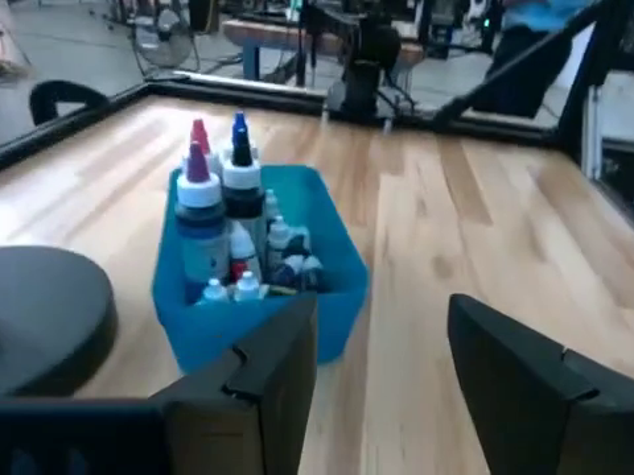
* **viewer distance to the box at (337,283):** 31.5 centimeters.
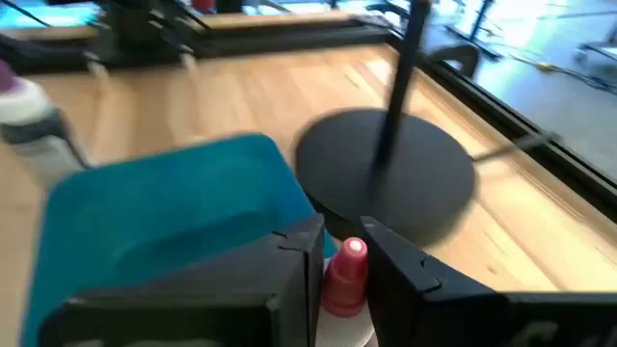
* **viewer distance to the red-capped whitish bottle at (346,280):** 8.4 centimeters.
